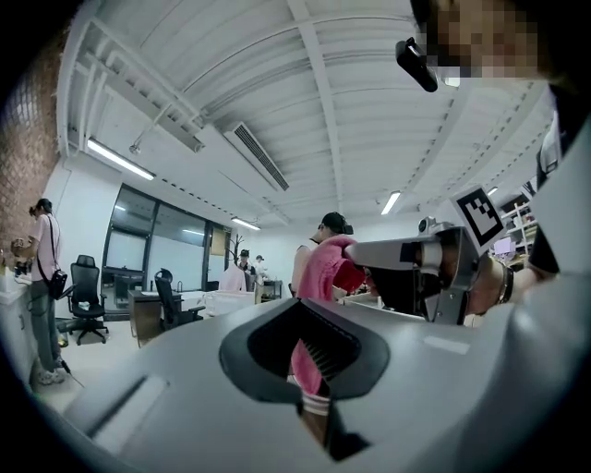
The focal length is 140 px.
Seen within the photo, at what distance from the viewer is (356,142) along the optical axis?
210.3 centimetres

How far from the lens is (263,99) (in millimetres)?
1449

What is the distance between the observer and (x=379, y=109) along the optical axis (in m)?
1.518

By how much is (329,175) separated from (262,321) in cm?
312.1

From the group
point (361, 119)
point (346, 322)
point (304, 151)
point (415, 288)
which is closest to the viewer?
point (346, 322)

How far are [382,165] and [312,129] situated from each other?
1707mm

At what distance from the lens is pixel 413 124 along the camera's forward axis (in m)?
1.618

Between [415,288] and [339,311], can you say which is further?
[415,288]

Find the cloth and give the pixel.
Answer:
(323, 269)

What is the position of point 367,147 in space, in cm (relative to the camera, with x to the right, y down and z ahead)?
(123.5, -142.1, 217.8)

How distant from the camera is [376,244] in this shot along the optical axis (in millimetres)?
139

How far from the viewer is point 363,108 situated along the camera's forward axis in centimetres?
154.7

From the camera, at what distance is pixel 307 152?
234.2cm

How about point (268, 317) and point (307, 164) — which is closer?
point (268, 317)

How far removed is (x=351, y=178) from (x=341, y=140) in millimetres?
1054

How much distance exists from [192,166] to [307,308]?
3004mm

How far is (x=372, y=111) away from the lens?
156.5cm

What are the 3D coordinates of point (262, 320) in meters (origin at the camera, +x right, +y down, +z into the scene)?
(-0.021, 0.054, 0.070)
